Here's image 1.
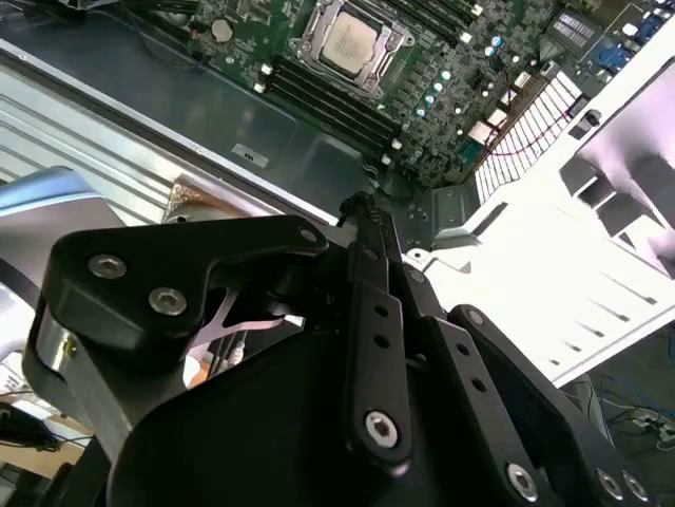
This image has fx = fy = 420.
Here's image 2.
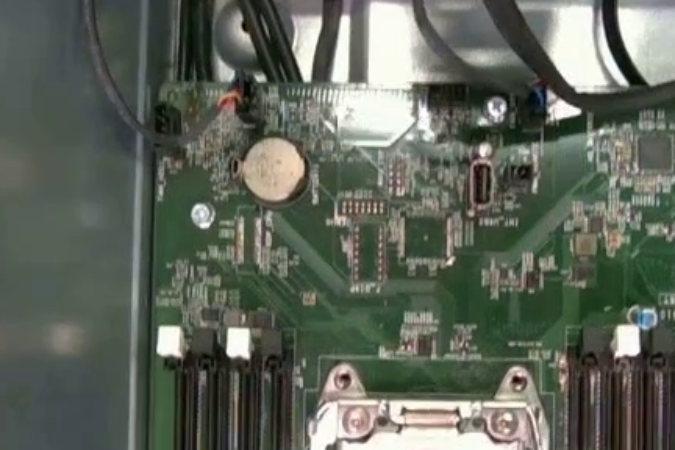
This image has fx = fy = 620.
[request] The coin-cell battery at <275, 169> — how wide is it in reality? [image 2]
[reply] 0.022 metres wide.
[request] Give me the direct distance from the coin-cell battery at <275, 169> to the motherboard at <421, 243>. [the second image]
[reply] I'd say 0.052 metres.
